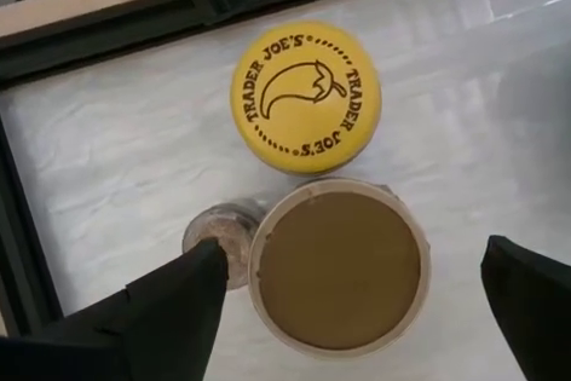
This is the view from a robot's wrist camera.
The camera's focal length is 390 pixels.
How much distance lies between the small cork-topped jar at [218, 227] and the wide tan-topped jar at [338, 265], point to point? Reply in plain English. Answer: 7.3 centimeters
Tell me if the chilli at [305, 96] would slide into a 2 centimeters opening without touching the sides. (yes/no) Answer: no
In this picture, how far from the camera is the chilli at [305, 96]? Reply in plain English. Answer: Approximately 12.3 centimeters.
